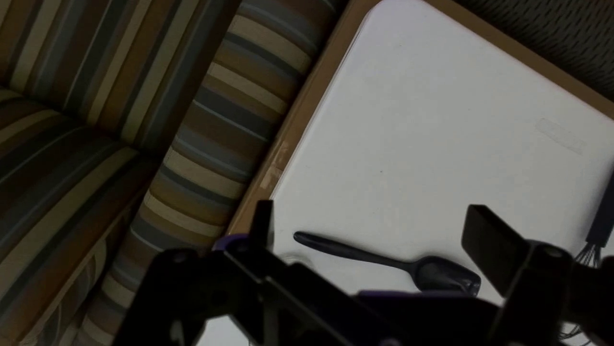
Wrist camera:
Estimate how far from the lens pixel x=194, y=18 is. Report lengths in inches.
24.8
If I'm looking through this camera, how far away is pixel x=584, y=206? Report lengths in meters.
0.487
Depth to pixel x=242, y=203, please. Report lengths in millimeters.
493
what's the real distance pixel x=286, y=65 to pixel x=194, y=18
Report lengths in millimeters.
265
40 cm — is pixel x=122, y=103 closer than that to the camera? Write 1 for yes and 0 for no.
0
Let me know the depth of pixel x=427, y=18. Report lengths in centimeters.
43.0
